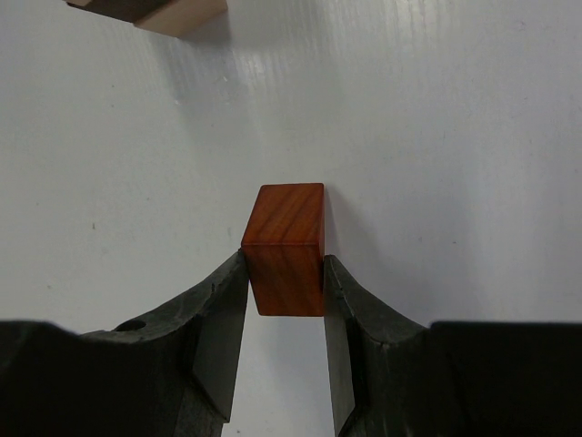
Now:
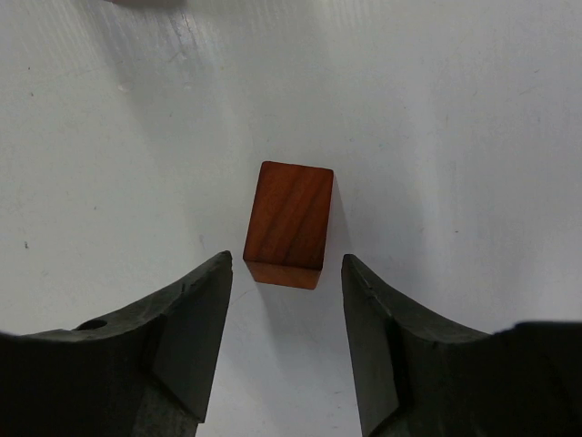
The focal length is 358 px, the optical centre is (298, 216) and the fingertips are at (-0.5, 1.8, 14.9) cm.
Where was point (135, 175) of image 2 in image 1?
[181, 173]
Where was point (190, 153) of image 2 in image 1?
[225, 157]
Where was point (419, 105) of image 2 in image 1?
[418, 124]
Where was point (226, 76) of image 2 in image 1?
[258, 95]
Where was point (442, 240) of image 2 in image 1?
[440, 250]
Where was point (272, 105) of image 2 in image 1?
[293, 120]
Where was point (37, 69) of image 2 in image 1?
[118, 87]
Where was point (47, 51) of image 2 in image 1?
[127, 73]
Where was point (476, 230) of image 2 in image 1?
[473, 242]
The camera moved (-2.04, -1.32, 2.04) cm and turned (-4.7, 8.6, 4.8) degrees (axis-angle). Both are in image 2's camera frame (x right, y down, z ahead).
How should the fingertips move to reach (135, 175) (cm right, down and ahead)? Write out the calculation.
Match in image 1: (181, 173)
Lens distortion: small
Corrected for the turn = (181, 173) rotated by (4.7, -8.6, -4.8) degrees = (111, 152)
Disparity in x = 111 - 135 = -24 px
Pixels from centre = 111 - 298 = -187 px
Depth = (focal length * move right - pixels from centre * move ahead) / disparity = (358 * (-2.04) - (-187) * 2.04) / (-24) = (-730.32 - (-381.48)) / (-24) = -348.84 / (-24) = 14.5 cm
Right of the camera = (x - centre x) * depth / focal length = (135 - 298) * 14.5 / 358 = -6.6 cm
Down from the camera = (y - centre y) * depth / focal length = (175 - 216) * 14.5 / 358 = -1.7 cm
Offset = (right, down, depth) - fingertips = (-6.6, -1.7, 14.5) - (-0.5, 1.8, 14.9) = (-6.1, -3.5, -0.4) cm
Is that point where the fingertips would close? no
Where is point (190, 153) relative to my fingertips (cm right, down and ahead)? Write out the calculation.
Match in image 1: (225, 157)
Lens distortion: small
Corrected for the turn = (225, 157) rotated by (4.7, -8.6, -4.8) degrees = (159, 132)
Disparity in x = 159 - 190 = -31 px
Pixels from centre = 159 - 298 = -139 px
Depth = (focal length * move right - pixels from centre * move ahead) / disparity = (358 * (-2.04) - (-139) * 2.04) / (-31) = (-730.32 - (-283.56)) / (-31) = -446.76 / (-31) = 14.4 cm
Right of the camera = (x - centre x) * depth / focal length = (190 - 298) * 14.4 / 358 = -4.3 cm
Down from the camera = (y - centre y) * depth / focal length = (153 - 216) * 14.4 / 358 = -2.5 cm
Offset = (right, down, depth) - fingertips = (-4.3, -2.5, 14.4) - (-0.5, 1.8, 14.9) = (-3.8, -4.3, -0.5) cm
Is that point where the fingertips would close? no
